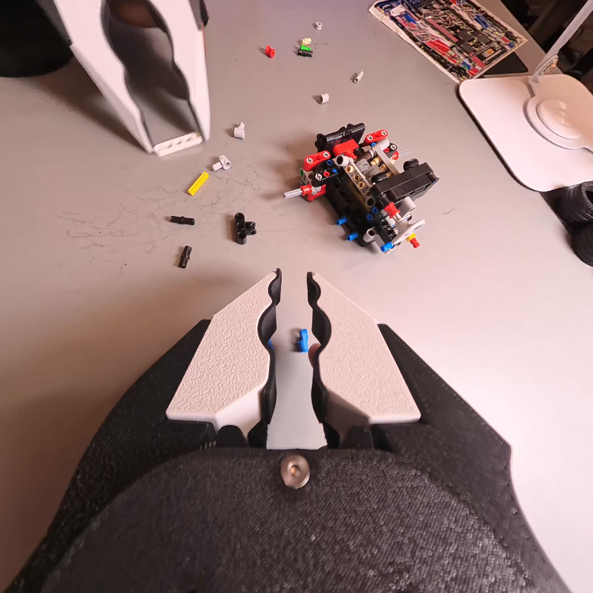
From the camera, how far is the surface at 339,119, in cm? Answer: 25.2 cm
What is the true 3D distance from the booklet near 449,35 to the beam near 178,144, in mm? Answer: 404 mm
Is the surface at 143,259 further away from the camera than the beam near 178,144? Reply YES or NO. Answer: NO
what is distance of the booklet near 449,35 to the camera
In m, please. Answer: 0.338 m
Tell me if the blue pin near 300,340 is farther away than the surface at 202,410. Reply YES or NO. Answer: YES
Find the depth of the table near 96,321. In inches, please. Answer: 6.2 in
